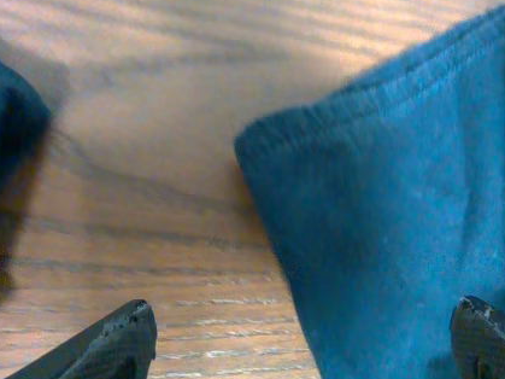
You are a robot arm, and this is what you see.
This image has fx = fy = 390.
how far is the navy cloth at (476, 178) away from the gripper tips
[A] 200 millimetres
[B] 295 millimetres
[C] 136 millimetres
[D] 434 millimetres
C
